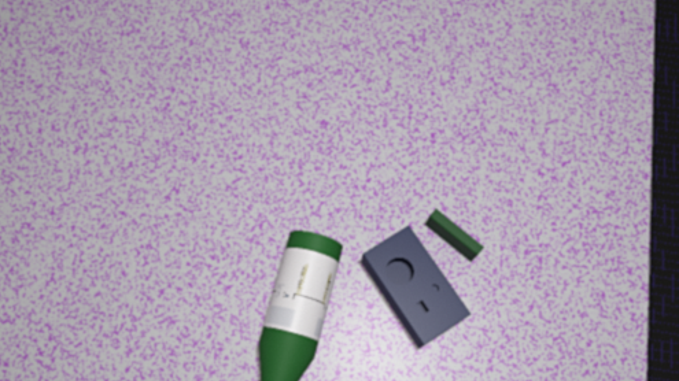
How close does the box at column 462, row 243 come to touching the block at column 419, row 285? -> 1.9 centimetres.
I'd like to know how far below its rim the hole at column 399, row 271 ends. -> 1.5 centimetres.
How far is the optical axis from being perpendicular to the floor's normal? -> 70 degrees.
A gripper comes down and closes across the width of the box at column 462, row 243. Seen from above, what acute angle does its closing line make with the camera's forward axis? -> 41 degrees.
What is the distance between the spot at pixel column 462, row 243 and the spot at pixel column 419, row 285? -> 5.2 centimetres.
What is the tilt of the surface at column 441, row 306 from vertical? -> 90 degrees.
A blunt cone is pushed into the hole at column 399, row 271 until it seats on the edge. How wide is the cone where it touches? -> 2.2 centimetres.
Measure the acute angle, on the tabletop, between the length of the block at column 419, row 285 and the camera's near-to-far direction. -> 35 degrees.
